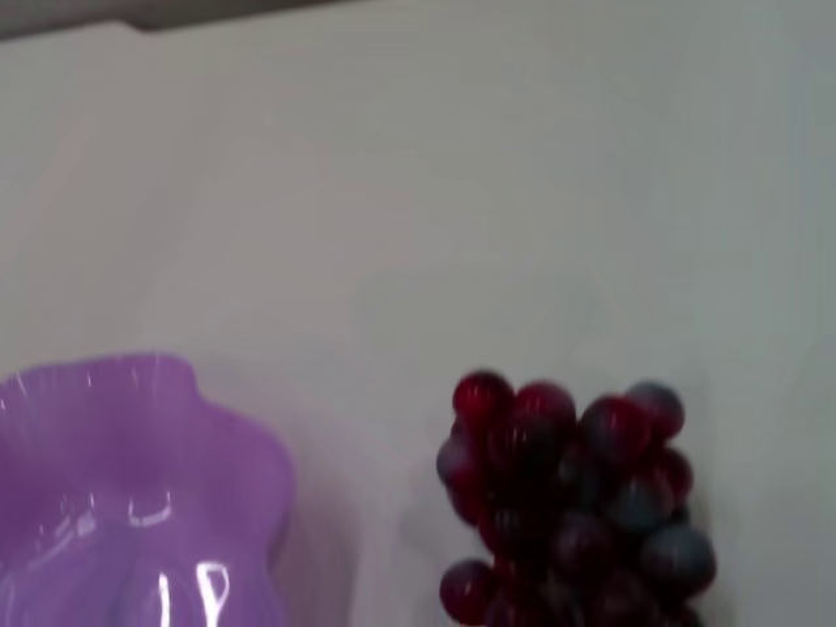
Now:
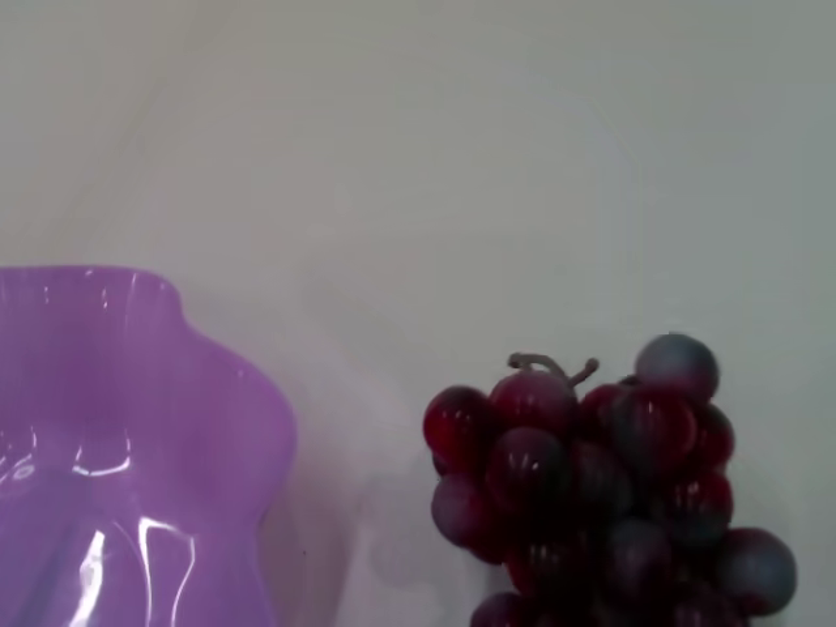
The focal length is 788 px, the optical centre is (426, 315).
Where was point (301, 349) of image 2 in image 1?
[298, 400]
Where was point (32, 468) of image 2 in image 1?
[92, 523]
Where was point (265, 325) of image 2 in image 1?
[268, 383]
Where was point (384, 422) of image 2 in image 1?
[370, 453]
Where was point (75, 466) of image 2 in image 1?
[129, 517]
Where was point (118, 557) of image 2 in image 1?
[170, 587]
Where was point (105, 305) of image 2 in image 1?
[136, 383]
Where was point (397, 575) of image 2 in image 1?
[388, 576]
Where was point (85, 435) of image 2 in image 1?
[132, 491]
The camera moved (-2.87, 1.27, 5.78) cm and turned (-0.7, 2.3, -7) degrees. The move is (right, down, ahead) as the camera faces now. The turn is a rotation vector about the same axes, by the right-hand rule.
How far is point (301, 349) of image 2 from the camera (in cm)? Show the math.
Match in image 1: (298, 400)
Lens distortion: small
Corrected for the turn = (298, 400) rotated by (0.7, -2.3, 7) degrees = (257, 373)
Shift in x = 257 - 301 = -44 px
Pixels from centre = 257 - 426 = -169 px
Depth = (focal length * move right - pixels from centre * move ahead) / shift = (788 * (-2.87) - (-169) * 5.78) / (-44) = (-2261.56 - (-976.82)) / (-44) = -1284.74 / (-44) = 29.2 cm
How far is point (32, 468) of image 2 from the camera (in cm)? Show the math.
Match in image 1: (92, 523)
Lens distortion: small
Corrected for the turn = (92, 523) rotated by (0.7, -2.3, 7) degrees = (32, 472)
Shift in y = 472 - 468 = 4 px, too small to triangulate
Depth by eye ≈ 27.7 cm
